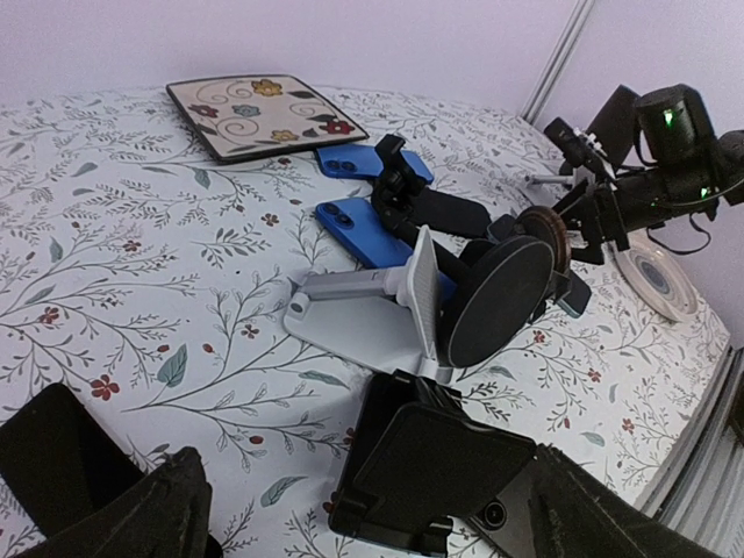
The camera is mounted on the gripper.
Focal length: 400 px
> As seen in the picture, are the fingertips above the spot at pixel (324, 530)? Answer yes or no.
Yes.
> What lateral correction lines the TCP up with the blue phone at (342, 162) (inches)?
1.3 left
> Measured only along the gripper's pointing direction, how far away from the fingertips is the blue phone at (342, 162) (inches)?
15.5
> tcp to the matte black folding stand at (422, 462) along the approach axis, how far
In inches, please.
2.0
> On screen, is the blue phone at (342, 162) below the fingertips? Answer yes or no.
No.
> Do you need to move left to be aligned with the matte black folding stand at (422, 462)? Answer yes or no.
No.
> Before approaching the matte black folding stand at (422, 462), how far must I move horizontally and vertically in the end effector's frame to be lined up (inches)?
0.9 right, 2.4 down
